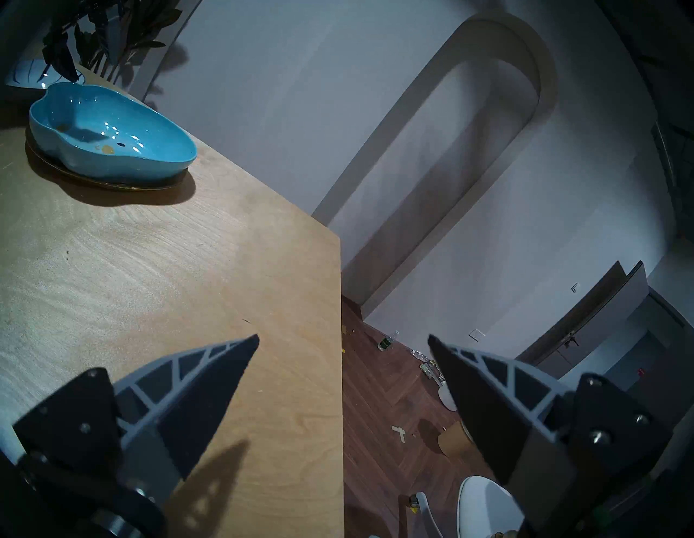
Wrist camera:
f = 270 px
[request] Ranking the gold plate at [112, 185] and point [478, 466] by distance from the camera, which comes out farther?
[reply] point [478, 466]
[request] Could you tell me how far apart point [402, 299] and the gold plate at [112, 185] really are? Answer in meters. Roughly is fine. Digits only.
[reply] 1.9
[request] For this image, determine the depth of point [522, 68]. Answer in meters. Roughly is fine. Digits only.
[reply] 1.4
[request] Find the depth of point [140, 56]. Answer in meters. Roughly is fine. Digits only.
[reply] 1.1
[request] Distance of point [402, 299] from the lens? Answer in meters. Roughly is fine. Digits only.
[reply] 2.0
[request] Is the gap between the camera and point [394, 228] smaller than 1 metre? (yes/no)
[reply] no
